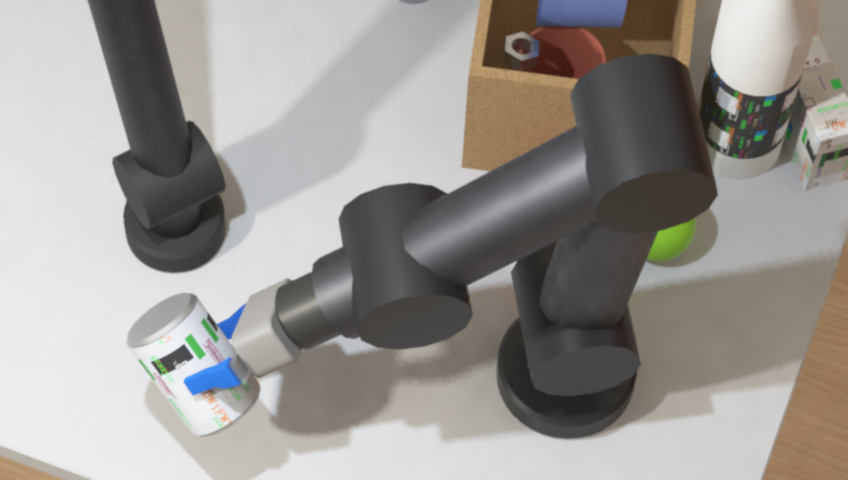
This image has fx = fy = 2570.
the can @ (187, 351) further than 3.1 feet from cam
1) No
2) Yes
2) Yes
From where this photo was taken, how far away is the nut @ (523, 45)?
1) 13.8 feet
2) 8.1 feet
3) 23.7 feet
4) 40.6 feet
2) 8.1 feet
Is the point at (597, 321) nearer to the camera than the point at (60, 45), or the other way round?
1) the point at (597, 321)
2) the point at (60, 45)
1) the point at (597, 321)
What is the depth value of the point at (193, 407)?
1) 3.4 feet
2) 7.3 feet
2) 7.3 feet
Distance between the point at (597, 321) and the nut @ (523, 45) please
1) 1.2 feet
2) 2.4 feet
1) 1.2 feet
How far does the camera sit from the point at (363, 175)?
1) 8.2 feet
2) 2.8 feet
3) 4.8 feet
1) 8.2 feet
